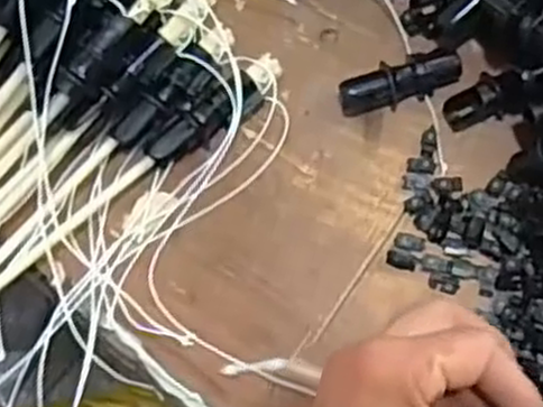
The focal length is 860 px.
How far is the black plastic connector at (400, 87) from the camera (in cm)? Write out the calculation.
Edge pixels: (338, 100), (461, 63)
Actual size ≈ 7.0 cm
Size in the image = √((461 − 338)² + (100 − 63)²) = 128 px
Depth = focal length × actual size / size in the image = 860 × 7.0 / 128 = 47.0 cm
